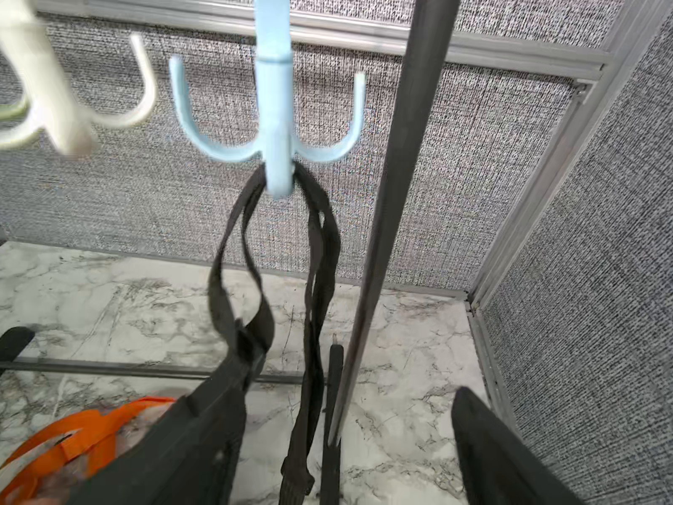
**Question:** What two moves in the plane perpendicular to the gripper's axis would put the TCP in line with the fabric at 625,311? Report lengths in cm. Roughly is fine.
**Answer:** right by 34cm, down by 14cm

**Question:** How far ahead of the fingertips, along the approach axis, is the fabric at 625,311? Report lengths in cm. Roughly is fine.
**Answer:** 22cm

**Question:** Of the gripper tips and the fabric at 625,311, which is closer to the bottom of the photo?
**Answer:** the gripper tips

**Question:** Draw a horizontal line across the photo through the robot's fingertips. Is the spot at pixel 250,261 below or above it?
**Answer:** above

